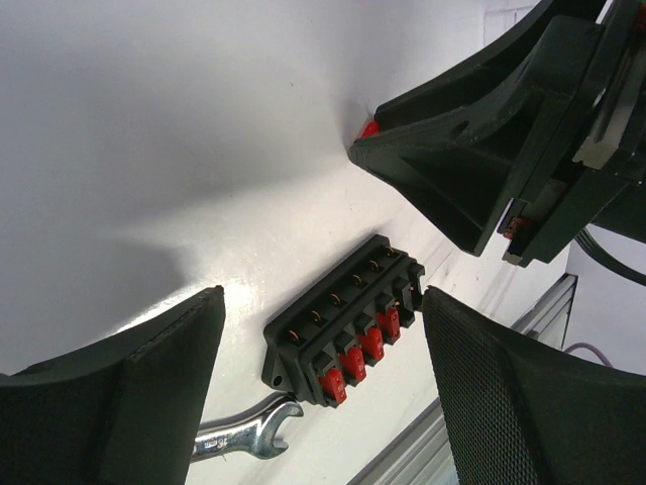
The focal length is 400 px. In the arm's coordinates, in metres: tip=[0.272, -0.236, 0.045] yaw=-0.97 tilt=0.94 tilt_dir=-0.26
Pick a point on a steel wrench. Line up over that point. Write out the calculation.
Steel wrench: pixel (242, 434)
Where the gripper would land: (249, 266)
Error right in the picture: about -0.014 m
Error up in the picture: about -0.081 m
Picture right, in the arm's axes = (cos(yaw), sin(yaw)) = (cos(-0.97), sin(-0.97)) = (0.565, -0.825)
Picture up, in the arm's axes = (-sin(yaw), cos(yaw)) = (0.825, 0.565)
Move = error right * picture right + error up * picture up = -0.014 * (0.565, -0.825) + (-0.081) * (0.825, 0.565) = (-0.075, -0.034) m
Target = tip + move = (0.272, -0.236) + (-0.075, -0.034) = (0.197, -0.270) m
Length of the move = sqrt((-0.075)^2 + (-0.034)^2) = 0.082 m
Lined up before the move (within 0.02 m)? 0.082 >= 0.02, so no
